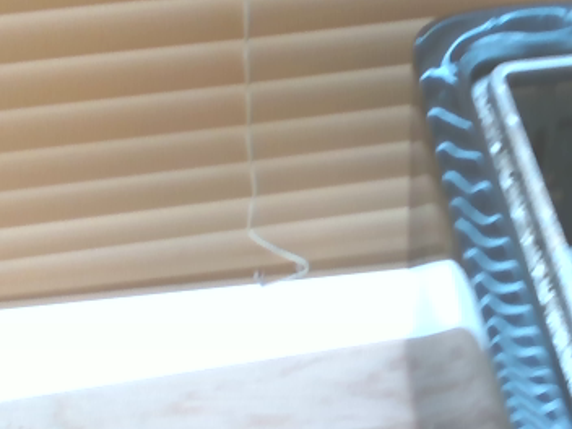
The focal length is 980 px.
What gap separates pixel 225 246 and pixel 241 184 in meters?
0.031

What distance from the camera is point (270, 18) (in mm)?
375

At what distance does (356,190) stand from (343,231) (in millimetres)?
21

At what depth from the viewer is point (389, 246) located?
441 mm

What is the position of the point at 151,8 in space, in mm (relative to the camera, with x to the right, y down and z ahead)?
(-48, -75, 370)

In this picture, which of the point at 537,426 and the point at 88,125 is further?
the point at 88,125

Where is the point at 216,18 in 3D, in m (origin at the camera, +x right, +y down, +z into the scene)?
(-0.025, -0.073, 0.374)

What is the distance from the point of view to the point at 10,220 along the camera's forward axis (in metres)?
0.425

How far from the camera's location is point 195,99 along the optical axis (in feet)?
1.299

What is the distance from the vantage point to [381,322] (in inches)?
16.08

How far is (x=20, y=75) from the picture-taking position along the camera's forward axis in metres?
0.383

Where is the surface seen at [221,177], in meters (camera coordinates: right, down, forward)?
(-0.027, -0.015, 0.422)

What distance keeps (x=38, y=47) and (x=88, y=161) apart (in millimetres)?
53

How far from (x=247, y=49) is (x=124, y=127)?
2.37 inches

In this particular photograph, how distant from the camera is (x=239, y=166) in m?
0.419

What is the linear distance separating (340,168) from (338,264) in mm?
45

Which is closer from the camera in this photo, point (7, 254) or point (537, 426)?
point (537, 426)

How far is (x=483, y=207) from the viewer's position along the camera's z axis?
9.72 inches

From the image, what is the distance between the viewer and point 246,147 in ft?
1.354

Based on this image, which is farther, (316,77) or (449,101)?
(316,77)

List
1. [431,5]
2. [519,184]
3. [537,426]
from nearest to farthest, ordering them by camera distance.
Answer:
[537,426]
[519,184]
[431,5]

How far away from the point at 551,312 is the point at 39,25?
229 mm

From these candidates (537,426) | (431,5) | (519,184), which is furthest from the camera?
(431,5)
